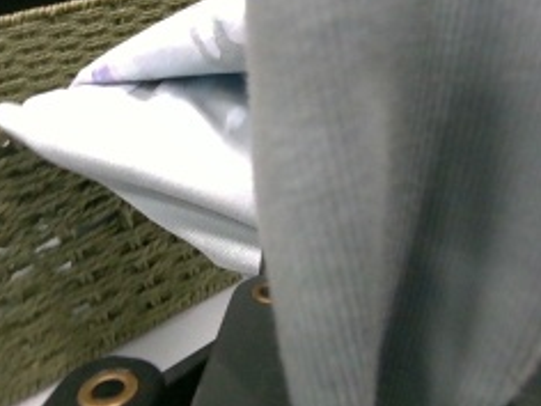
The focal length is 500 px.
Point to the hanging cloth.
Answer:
(464, 138)

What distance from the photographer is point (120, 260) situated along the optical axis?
23.0cm

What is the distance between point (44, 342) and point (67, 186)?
74 millimetres

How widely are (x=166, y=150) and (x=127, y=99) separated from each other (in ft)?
0.119

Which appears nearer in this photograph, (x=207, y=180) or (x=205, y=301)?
(x=207, y=180)

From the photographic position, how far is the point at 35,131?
0.176 m

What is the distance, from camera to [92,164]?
0.539 ft

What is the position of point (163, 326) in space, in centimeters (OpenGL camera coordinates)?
(-5.3, -6.2, -25.6)

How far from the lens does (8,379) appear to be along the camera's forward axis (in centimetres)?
22.5

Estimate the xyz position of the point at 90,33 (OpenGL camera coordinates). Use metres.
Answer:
(-0.146, 0.139, -0.410)

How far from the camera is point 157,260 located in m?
0.241

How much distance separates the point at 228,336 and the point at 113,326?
7.37 inches

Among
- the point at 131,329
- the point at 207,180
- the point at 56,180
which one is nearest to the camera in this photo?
the point at 207,180

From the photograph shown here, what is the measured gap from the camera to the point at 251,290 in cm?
8.4

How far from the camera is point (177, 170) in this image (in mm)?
145

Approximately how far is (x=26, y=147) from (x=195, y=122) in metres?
0.073

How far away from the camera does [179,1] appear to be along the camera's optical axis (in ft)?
1.433

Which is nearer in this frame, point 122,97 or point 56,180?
point 122,97
